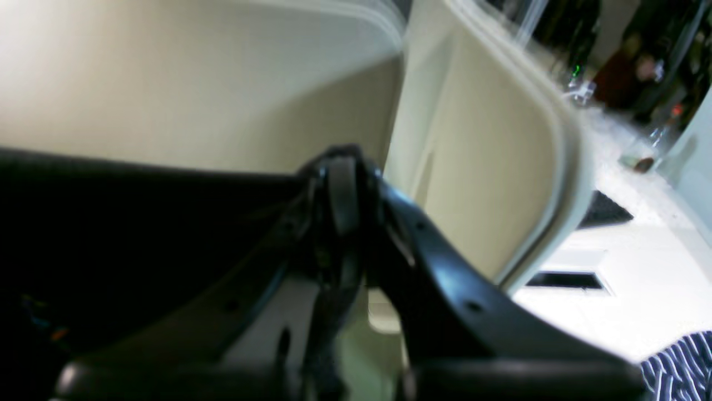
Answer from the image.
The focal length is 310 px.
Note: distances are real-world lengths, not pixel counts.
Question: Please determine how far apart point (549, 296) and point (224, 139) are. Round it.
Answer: About 79 centimetres apart.

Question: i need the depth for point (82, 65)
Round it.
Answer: The camera is 37 centimetres from point (82, 65).

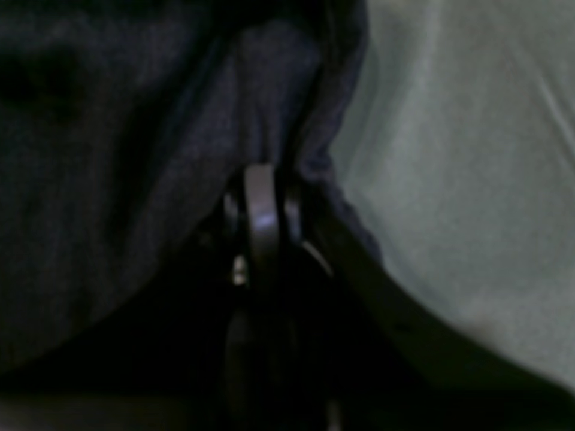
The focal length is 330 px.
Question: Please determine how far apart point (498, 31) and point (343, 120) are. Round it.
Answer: About 6 centimetres apart.

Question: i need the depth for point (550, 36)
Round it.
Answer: The camera is 10 centimetres from point (550, 36).

